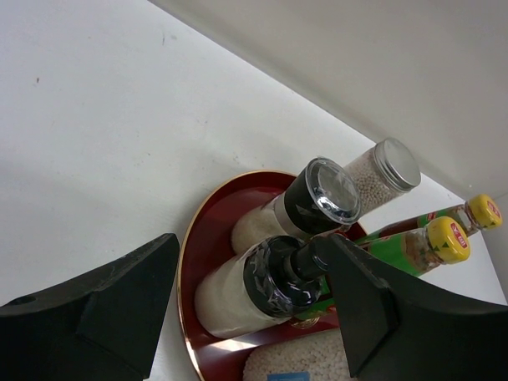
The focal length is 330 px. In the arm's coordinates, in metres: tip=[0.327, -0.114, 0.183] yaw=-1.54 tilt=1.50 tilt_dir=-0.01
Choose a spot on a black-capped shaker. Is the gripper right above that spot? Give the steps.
Black-capped shaker: at (269, 276)
Where the gripper would land: (136, 323)
Error right in the image ≈ 0.051 m
Error up in the image ≈ 0.014 m
Image right, in the arm's axes = (cos(yaw), sin(yaw)) = (cos(-1.54), sin(-1.54)) = (0.031, -1.000)
Image up, in the arm's axes = (-sin(yaw), cos(yaw)) = (1.000, 0.031)
Move = error right · image right + error up · image up = 0.051 · (0.031, -1.000) + 0.014 · (1.000, 0.031) = (0.016, -0.051) m
New position = tip + move = (0.327, -0.114) + (0.016, -0.051) = (0.343, -0.165) m
Length of the move = √(0.016² + (-0.051)²) = 0.053 m
Lined up (within 0.02 m)? 0.053 ≥ 0.02, so no
